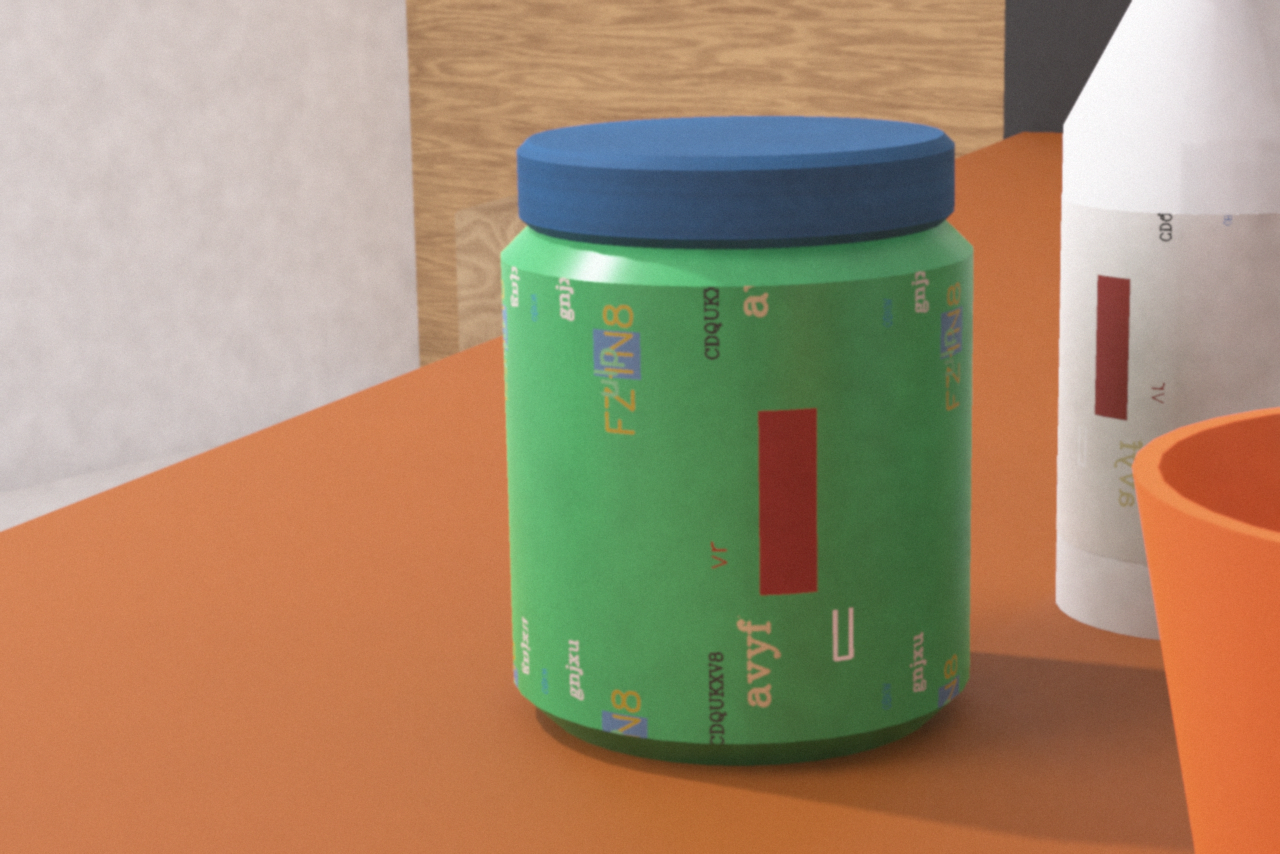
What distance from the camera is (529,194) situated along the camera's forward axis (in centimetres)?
41.6

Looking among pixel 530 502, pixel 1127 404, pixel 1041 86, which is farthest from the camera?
pixel 1041 86

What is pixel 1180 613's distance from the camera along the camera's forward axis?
0.282 metres

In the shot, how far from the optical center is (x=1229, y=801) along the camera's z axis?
0.281m

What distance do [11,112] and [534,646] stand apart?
371.2 cm

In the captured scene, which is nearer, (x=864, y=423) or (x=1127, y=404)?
(x=864, y=423)

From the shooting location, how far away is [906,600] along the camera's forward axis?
41.3cm

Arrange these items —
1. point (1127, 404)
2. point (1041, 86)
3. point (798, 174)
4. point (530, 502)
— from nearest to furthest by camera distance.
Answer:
1. point (798, 174)
2. point (530, 502)
3. point (1127, 404)
4. point (1041, 86)

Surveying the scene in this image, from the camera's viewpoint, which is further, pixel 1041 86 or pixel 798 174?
pixel 1041 86

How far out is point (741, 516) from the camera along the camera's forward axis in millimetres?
400

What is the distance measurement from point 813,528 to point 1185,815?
74 mm

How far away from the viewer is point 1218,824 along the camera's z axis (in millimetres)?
286

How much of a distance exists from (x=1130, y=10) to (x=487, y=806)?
7.93 inches

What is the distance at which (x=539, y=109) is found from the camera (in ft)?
14.423

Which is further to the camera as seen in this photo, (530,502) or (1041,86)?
(1041,86)

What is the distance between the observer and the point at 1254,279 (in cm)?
46.2

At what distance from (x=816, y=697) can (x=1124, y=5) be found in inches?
43.09

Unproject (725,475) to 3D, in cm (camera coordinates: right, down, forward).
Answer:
(1.4, 0.8, 39.9)

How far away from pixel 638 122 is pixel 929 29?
3.443 m

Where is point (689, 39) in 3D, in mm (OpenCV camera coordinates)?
(83, -647, 4141)

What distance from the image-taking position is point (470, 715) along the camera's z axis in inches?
17.46

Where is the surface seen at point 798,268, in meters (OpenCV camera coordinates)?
(0.025, -0.025, 0.395)

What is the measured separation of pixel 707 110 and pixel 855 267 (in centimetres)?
377.9
